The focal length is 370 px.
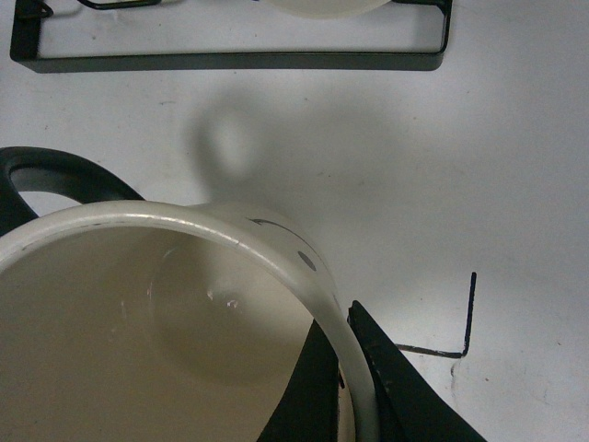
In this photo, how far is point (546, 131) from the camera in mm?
153

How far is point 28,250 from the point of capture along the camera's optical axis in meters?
0.070

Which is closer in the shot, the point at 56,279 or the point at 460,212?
the point at 56,279

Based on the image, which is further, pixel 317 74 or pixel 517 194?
pixel 317 74

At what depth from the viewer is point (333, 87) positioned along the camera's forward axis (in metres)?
0.175

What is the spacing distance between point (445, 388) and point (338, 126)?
125 mm

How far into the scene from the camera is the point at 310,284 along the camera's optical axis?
6.8 cm

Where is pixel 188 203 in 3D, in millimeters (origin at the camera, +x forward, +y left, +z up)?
(187, 54, 11)

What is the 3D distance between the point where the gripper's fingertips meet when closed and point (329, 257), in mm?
70

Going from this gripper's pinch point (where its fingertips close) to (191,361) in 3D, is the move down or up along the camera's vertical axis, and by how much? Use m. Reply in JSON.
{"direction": "down", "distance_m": 0.033}

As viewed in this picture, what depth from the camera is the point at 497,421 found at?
14.9 cm

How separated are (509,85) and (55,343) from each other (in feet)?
0.642

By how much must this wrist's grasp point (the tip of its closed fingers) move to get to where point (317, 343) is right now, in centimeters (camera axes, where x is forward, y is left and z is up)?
(-2.1, 0.3, -0.3)

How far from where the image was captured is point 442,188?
6.35 inches

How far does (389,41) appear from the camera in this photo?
166mm

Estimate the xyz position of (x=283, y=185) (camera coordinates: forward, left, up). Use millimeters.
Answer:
(177, 5, 19)

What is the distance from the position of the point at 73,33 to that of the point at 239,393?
0.212m

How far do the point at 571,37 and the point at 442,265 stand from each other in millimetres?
110

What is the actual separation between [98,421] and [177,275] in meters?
0.056

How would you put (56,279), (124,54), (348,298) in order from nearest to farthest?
1. (56,279)
2. (348,298)
3. (124,54)

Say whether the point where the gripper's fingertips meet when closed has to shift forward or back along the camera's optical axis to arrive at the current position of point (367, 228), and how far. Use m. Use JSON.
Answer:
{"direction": "forward", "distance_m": 0.067}

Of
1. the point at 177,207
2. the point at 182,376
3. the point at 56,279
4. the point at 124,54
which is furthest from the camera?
the point at 124,54

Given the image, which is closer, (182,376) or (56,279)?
(56,279)

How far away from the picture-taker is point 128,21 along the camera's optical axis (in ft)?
0.648

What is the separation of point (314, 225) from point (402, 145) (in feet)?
0.177

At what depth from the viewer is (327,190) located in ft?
0.565

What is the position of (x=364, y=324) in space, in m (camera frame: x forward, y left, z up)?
(0.085, -0.016, -0.023)
